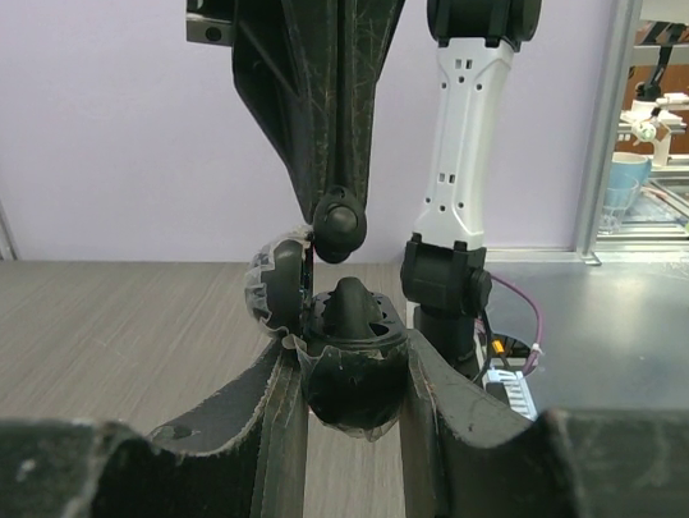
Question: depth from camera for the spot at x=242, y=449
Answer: Roughly 60 millimetres from the viewpoint.

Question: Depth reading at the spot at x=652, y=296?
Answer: 685 millimetres or so.

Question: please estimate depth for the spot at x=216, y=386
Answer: The spot at x=216, y=386 sits about 542 millimetres away.

